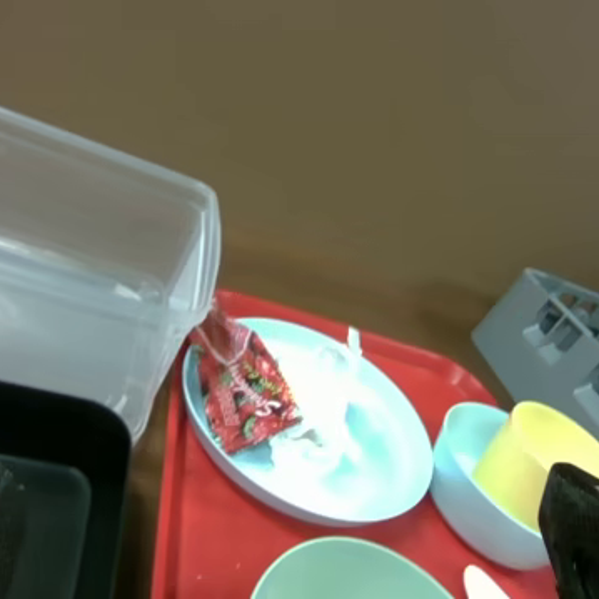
The plate at pixel x=351, y=491 lies, in relation to the small yellow cup, on the left side of it in the image.
Horizontally, the gripper falls on this side of the pale blue bowl at pixel x=491, y=531 in the photo: left
In image terms, the vertical direction the small yellow cup must move to reach the pale blue bowl at pixel x=491, y=531 is down.
